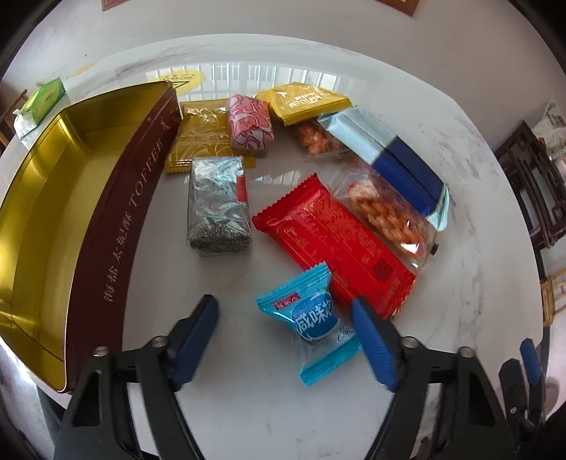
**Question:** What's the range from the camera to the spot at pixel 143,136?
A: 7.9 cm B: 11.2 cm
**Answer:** B

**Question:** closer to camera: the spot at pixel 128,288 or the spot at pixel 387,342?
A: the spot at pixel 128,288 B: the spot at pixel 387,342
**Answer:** B

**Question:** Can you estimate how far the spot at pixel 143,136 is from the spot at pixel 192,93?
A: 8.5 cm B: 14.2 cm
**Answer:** B

